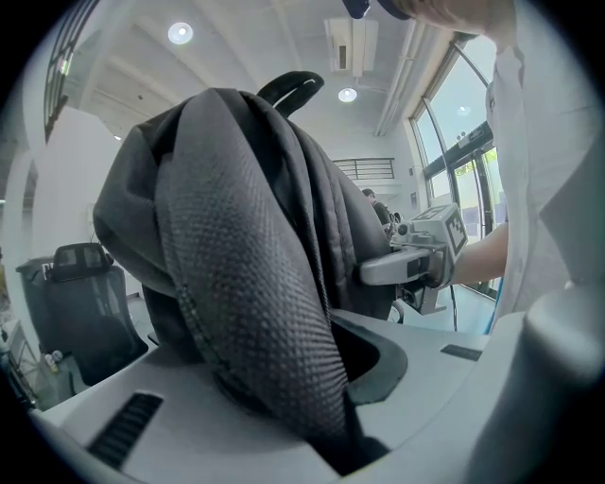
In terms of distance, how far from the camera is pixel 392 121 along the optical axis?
3.326m

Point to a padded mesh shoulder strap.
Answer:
(255,284)

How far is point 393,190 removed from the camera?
4017 millimetres

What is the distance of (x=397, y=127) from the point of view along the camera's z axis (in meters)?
3.187

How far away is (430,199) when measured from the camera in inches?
113.13

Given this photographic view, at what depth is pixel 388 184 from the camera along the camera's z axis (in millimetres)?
4023

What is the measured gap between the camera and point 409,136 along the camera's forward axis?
9.304ft

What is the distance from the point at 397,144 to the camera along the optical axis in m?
3.487

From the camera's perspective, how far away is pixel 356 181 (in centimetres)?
419.3
